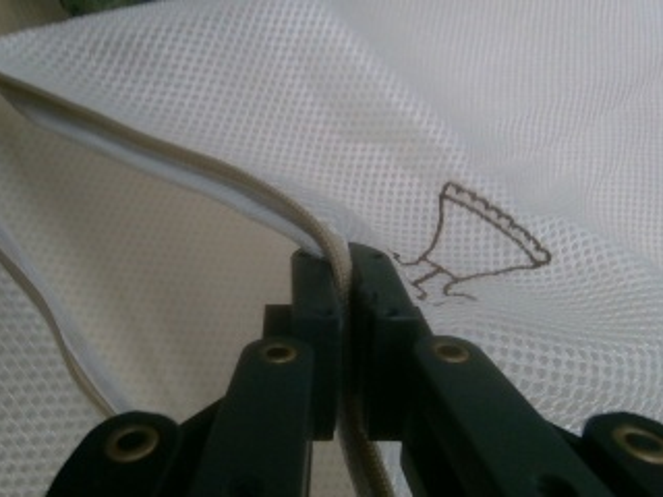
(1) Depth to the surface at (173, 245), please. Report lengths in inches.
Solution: ~7.0 in
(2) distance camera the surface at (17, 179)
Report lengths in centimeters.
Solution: ~16.7 cm
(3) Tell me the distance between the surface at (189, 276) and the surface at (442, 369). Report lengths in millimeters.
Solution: ~130 mm
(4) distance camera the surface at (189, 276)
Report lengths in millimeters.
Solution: ~176 mm
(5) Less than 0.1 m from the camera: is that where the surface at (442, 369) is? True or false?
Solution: True
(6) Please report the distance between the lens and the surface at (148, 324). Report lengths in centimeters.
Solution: ~16.8 cm
